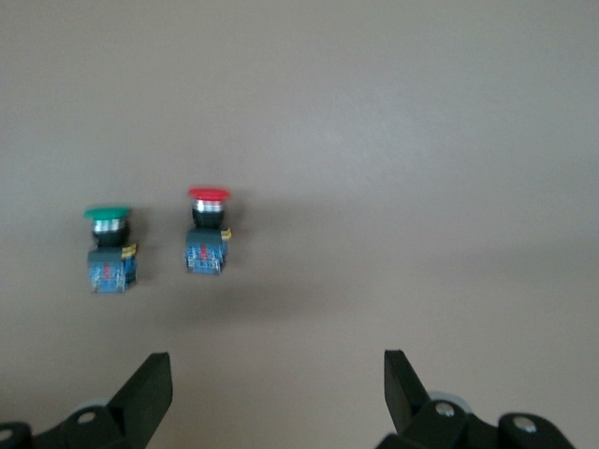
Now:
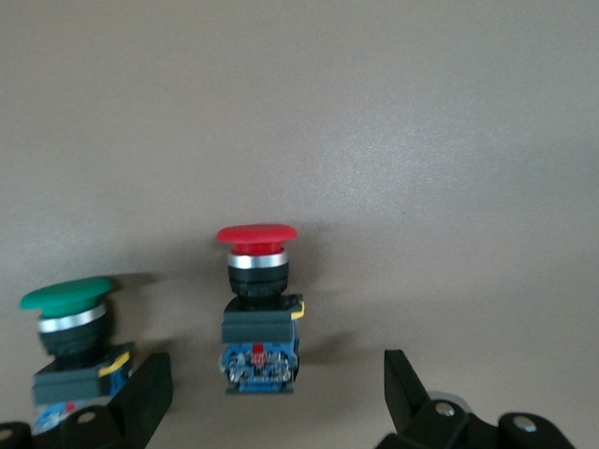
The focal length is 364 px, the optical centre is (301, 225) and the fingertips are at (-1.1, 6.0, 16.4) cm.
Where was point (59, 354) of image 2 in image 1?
[101, 244]
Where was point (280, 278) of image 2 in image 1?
[219, 217]
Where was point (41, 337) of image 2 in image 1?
[93, 233]
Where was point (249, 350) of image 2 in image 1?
[199, 251]
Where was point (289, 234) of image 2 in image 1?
[226, 196]
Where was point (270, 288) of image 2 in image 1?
[213, 222]
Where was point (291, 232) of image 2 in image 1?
[227, 195]
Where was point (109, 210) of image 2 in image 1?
[129, 169]
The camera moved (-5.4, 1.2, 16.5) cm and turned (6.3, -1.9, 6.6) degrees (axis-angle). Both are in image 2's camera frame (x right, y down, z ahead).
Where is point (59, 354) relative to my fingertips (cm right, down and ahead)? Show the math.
In image 1: (101, 244)
Lens distortion: small
Without the rotation = (101, 244) rotated by (-6.3, 1.9, -6.6) degrees = (119, 306)
Shift in x = 119 − 59 = 60 px
Pixels from centre = 119 − 301 = -182 px
Depth = (focal length × move right − pixels from centre × move ahead) ÷ shift = (364 × (-5.4) − (-182) × 16.5) ÷ 60 = (-1965.6 − (-3003)) ÷ 60 = 1037.4 ÷ 60 = 17.3 cm
Right of the camera ≈ -11.7 cm
Down from the camera ≈ 6.2 cm
From the fingertips = (right, down, depth) − fingertips = (-11.7, 6.2, 17.3) − (-1.1, 6.0, 16.4) = (-10.6, 0.2, 0.9) cm
If I closed now, would that point be between the fingertips? no
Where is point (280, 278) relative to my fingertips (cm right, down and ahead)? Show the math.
In image 1: (219, 217)
Lens distortion: small
Without the rotation = (219, 217) rotated by (-6.3, 1.9, -6.6) degrees = (233, 266)
Shift in x = 233 − 280 = -47 px
Pixels from centre = 233 − 301 = -68 px
Depth = (focal length × move right − pixels from centre × move ahead) ÷ shift = (364 × (-5.4) − (-68) × 16.5) ÷ (-47) = (-1965.6 − (-1122)) ÷ (-47) = -843.6 ÷ (-47) = 17.9 cm
Right of the camera = (x − centre x) × depth ÷ focal length = (280 − 301) × 17.9 ÷ 364 = -1.0 cm
Down from the camera = (y − centre y) × depth ÷ focal length = (278 − 225) × 17.9 ÷ 364 = 2.6 cm
From the fingertips = (right, down, depth) − fingertips = (-1.0, 2.6, 17.9) − (-1.1, 6.0, 16.4) = (0.1, -3.4, 1.5) cm
If I closed now, would that point be between the fingertips? no
